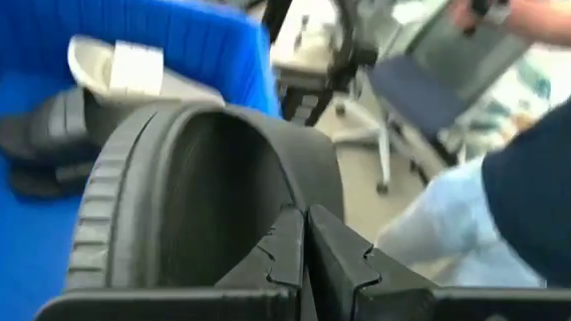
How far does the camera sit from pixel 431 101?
1637mm

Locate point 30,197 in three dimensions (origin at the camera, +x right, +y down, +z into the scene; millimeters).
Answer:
(-366, 53, 455)

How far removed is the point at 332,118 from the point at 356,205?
2.171 ft

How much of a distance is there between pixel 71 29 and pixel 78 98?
0.14m

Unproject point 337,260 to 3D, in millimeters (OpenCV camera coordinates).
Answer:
(11, 21, 70)

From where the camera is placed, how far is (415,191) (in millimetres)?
2024

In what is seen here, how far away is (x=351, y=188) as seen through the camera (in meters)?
1.86

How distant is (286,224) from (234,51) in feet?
1.76

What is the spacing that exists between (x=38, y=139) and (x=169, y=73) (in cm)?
23.5

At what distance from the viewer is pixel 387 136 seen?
81.68 inches

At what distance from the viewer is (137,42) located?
0.54 meters

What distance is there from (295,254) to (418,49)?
214.2 cm

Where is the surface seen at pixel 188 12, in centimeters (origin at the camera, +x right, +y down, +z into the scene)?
(-15.5, -23.5, 51.6)

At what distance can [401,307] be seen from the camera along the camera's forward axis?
0.144 feet

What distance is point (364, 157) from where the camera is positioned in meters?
2.05

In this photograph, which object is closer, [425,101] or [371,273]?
[371,273]

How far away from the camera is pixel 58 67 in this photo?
1.790 feet

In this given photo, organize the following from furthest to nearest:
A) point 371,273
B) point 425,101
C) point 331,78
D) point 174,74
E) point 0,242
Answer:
1. point 425,101
2. point 331,78
3. point 174,74
4. point 0,242
5. point 371,273

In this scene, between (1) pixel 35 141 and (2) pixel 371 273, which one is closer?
(2) pixel 371 273

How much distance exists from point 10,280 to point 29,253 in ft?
0.12

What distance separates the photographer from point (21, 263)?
404 millimetres

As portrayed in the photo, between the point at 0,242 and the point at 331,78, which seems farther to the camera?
the point at 331,78

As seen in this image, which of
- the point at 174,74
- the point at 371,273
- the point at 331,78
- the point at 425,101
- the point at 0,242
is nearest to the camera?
the point at 371,273
